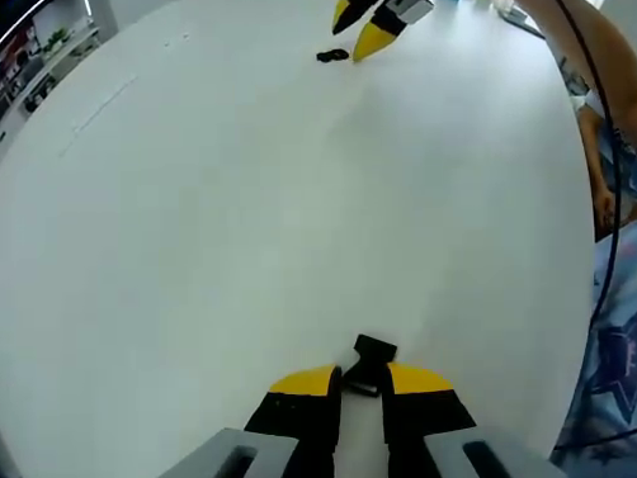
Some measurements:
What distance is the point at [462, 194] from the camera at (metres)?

around 0.161m

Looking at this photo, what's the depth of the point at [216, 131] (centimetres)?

around 19.5cm

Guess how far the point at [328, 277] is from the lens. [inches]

around 5.6in

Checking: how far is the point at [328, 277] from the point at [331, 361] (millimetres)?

around 45mm

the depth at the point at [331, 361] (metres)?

around 0.123m

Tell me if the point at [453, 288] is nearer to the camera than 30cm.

yes

